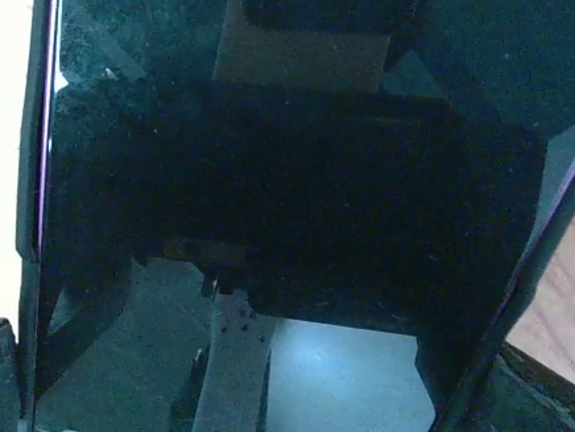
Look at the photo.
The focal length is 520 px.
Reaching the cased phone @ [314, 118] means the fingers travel 0.009 metres to the right, 0.048 metres up and 0.008 metres back.
